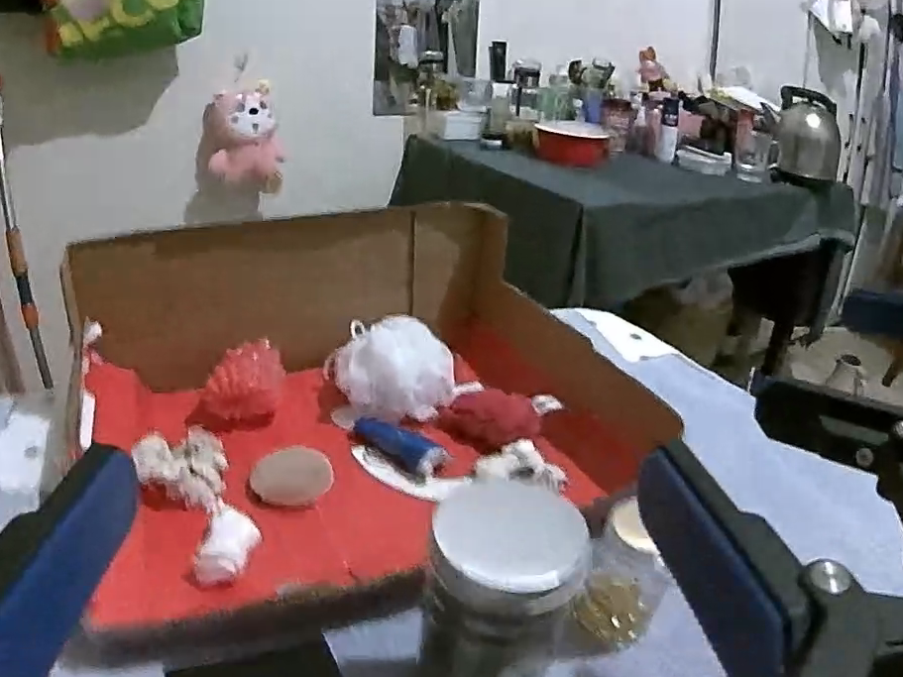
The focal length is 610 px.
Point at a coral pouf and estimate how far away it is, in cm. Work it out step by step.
Pixel: (242, 383)
Edges: (242, 346), (242, 424)
Apparent size = 424 − 346 = 78 px
True size ≈ 5.9 cm
Depth = focal length × true size ÷ apparent size = 610 × 5.9 ÷ 78 = 46.1 cm
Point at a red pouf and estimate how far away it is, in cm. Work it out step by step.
Pixel: (490, 415)
Edges: (440, 409), (541, 431)
Apparent size = √((541 − 440)² + (431 − 409)²) = 103 px
True size ≈ 7.7 cm
Depth = focal length × true size ÷ apparent size = 610 × 7.7 ÷ 103 = 45.6 cm
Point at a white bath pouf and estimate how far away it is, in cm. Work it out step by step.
Pixel: (397, 368)
Edges: (333, 380), (453, 362)
Apparent size = √((453 − 333)² + (380 − 362)²) = 121 px
True size ≈ 9.2 cm
Depth = focal length × true size ÷ apparent size = 610 × 9.2 ÷ 121 = 46.4 cm
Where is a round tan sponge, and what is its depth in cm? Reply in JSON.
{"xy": [291, 477], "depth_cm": 37.6}
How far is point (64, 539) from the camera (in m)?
0.08
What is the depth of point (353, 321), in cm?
52.4
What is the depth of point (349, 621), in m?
0.28
